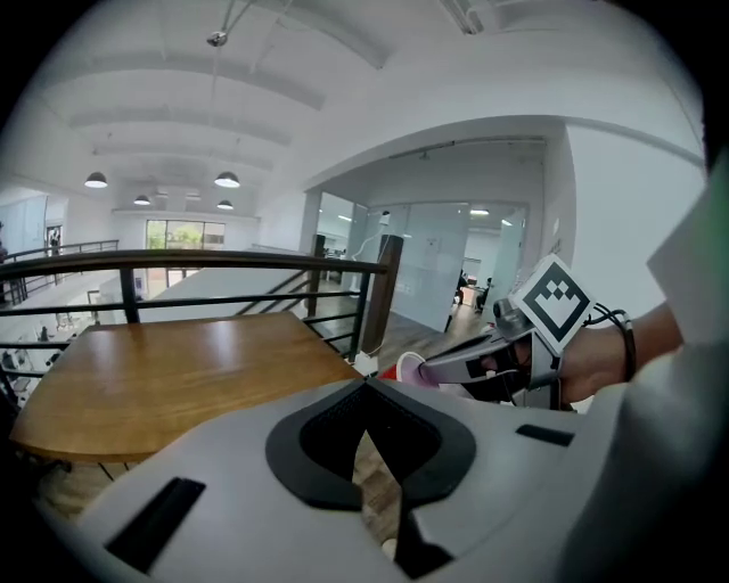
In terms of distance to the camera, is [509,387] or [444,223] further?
[444,223]

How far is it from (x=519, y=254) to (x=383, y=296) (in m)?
2.266

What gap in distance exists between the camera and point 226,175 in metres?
2.482

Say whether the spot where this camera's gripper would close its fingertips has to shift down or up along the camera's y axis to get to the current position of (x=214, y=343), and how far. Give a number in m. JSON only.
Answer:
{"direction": "down", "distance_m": 0.116}

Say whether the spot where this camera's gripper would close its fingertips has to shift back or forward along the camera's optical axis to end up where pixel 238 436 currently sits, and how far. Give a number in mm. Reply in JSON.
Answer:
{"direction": "back", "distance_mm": 62}

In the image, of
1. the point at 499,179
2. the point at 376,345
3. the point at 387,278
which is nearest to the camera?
the point at 387,278

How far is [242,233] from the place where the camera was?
17.152ft

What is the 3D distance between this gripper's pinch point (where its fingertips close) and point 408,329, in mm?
2839

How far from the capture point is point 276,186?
11.548 feet

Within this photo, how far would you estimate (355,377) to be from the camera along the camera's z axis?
1.591 feet

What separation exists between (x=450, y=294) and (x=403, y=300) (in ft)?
3.175

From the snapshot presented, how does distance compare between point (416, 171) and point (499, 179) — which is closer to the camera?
point (499, 179)

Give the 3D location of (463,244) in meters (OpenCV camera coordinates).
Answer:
(1.696, -0.854, 2.612)

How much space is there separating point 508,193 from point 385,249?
7.878 feet

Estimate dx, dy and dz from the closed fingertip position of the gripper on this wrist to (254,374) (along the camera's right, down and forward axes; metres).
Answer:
(-0.310, 0.169, 0.303)

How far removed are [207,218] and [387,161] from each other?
5.984 metres

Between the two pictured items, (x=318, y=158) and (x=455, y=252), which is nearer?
(x=318, y=158)

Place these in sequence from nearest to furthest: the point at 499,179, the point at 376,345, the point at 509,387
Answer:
the point at 509,387, the point at 376,345, the point at 499,179

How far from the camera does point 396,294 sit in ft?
11.845

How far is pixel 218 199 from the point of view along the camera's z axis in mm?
4211

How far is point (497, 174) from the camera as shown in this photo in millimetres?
1969

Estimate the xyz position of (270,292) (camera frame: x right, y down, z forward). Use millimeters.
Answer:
(-1257, -36, 2199)

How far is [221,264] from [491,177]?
3.498m

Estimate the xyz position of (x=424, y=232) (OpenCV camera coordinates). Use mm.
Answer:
(1189, -1193, 3110)

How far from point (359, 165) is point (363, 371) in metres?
2.268

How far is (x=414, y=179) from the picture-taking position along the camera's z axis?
2.940 m

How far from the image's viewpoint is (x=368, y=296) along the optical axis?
415.1 cm
